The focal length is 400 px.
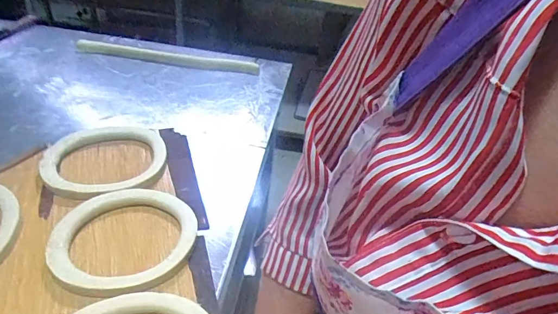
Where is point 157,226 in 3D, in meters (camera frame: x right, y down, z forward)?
(-0.178, 0.103, 0.593)

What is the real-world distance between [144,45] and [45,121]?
37.0 cm

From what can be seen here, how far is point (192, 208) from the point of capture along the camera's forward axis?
62.6 cm

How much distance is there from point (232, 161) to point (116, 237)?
0.478m

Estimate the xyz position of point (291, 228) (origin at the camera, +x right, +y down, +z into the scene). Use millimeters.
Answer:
(11, 63, 355)

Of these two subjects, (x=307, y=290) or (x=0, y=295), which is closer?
(x=307, y=290)

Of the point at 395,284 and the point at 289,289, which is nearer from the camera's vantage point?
the point at 395,284

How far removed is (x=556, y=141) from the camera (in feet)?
0.537

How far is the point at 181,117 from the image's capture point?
903 mm

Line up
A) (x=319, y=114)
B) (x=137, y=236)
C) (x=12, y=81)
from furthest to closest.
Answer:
1. (x=12, y=81)
2. (x=137, y=236)
3. (x=319, y=114)

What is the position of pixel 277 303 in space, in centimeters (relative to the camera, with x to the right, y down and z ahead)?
(-0.2, 13.0, 35.8)

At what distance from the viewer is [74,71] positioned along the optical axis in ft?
3.168

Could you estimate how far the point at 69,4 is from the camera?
7.754ft

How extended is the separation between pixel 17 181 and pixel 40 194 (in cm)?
6.6

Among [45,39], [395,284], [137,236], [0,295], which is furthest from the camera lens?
[45,39]

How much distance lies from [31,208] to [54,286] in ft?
0.549

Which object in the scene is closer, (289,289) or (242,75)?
(289,289)

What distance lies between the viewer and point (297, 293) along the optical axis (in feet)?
1.167

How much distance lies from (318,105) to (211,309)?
32.0 centimetres

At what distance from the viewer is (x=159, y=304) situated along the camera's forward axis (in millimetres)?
486

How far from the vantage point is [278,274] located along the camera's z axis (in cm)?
36.2

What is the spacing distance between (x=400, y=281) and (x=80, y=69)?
99.5cm

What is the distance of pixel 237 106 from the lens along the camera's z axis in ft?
3.018
